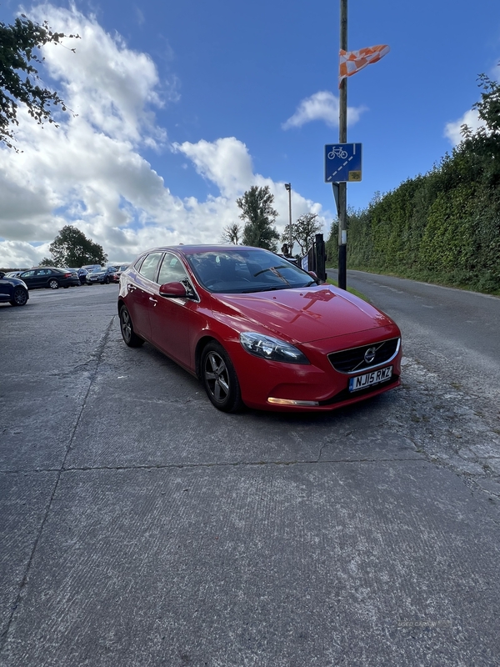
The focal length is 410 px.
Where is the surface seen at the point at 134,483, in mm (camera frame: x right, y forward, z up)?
(-770, 2766, -998)

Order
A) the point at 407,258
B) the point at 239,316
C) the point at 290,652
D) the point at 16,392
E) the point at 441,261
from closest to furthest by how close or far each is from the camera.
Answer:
the point at 290,652, the point at 239,316, the point at 16,392, the point at 441,261, the point at 407,258

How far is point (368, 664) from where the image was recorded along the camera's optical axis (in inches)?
60.4

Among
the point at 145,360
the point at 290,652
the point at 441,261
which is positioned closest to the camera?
the point at 290,652

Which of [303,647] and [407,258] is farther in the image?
[407,258]

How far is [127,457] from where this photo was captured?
10.2ft

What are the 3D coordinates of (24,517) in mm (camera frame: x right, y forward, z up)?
(-1326, 2438, -1081)

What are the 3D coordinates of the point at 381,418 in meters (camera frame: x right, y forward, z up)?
(1.17, 3.69, -0.75)

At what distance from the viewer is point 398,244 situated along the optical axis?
26.1 metres

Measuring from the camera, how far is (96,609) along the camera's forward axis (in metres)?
1.80

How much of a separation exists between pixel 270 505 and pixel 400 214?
26791mm

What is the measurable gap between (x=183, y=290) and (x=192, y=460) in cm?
184

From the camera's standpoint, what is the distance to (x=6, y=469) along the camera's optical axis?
2979 millimetres

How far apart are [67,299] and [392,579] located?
17.4 m

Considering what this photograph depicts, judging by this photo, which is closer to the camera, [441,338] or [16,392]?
[16,392]

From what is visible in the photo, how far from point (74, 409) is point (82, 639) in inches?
107

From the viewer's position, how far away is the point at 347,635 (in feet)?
5.43

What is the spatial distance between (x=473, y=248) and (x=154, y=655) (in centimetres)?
1659

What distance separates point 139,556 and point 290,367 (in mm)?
1707

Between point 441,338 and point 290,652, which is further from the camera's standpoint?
point 441,338

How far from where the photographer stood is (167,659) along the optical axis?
1.57 metres

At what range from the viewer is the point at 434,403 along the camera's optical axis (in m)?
4.00

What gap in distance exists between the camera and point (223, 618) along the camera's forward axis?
1740 millimetres
